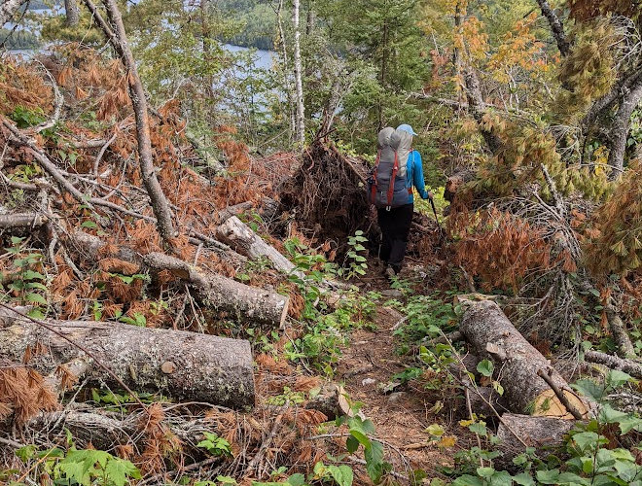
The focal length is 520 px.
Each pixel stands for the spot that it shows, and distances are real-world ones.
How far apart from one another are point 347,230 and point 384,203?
3.13 ft

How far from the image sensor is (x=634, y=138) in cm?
743

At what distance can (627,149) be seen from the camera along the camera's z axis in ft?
25.0

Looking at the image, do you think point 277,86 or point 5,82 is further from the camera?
point 277,86

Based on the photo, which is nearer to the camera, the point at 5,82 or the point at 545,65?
the point at 5,82

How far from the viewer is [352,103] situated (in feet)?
43.4

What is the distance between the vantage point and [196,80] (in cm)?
1333

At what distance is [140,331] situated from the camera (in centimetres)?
373

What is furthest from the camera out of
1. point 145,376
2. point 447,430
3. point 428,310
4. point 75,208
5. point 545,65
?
point 545,65

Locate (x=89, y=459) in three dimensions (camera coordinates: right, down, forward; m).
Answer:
(-1.13, 1.06, 2.56)

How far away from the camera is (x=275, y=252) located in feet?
20.5

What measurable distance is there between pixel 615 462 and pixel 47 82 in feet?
24.6

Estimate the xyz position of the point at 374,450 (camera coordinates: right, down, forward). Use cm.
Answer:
(31, 119, 300)

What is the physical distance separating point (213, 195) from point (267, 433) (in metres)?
4.42

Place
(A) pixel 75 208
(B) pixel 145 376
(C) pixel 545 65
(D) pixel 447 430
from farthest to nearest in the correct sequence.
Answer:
1. (C) pixel 545 65
2. (A) pixel 75 208
3. (D) pixel 447 430
4. (B) pixel 145 376

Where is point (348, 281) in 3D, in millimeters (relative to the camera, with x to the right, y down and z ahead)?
(387, 536, 7309)

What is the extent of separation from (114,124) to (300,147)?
512 centimetres

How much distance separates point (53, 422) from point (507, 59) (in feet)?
42.0

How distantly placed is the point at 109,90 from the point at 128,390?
2.29 metres

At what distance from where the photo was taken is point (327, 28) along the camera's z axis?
65.3 feet

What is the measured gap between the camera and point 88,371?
348 centimetres

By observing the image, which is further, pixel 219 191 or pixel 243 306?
pixel 219 191

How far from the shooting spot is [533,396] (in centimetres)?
407
